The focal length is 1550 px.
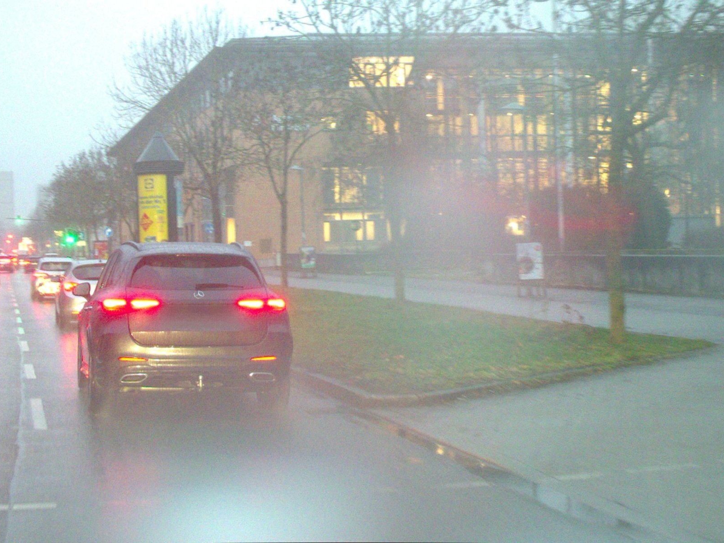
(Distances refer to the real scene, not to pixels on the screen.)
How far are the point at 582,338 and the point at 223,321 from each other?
373 inches

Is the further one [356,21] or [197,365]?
[356,21]

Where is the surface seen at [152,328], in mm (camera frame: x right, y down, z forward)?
(-1809, 488, 13361)

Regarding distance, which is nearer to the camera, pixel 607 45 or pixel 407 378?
pixel 407 378

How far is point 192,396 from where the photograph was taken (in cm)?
1340

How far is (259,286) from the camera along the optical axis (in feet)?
44.6

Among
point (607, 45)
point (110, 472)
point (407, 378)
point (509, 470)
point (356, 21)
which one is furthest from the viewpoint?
point (356, 21)

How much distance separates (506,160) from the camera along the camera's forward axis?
209 feet

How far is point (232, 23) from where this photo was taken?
57.2 metres

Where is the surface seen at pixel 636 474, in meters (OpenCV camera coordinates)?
(1.83, 1.35, 10.37)

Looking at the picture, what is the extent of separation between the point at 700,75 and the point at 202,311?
1099 cm

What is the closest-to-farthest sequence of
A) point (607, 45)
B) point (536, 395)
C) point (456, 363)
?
1. point (536, 395)
2. point (456, 363)
3. point (607, 45)

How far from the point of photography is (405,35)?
32.5 meters

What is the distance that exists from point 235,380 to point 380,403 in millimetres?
1784

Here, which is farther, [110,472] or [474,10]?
[474,10]

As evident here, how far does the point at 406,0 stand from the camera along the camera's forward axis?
31.2m

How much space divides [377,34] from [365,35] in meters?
0.25

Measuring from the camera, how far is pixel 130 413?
13279mm

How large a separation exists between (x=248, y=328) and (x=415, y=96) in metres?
19.1

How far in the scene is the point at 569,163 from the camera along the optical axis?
49.1 meters

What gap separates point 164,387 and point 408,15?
66.4 ft

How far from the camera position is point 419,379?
16.8 metres

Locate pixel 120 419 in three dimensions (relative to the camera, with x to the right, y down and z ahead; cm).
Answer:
(-208, 126, 1329)
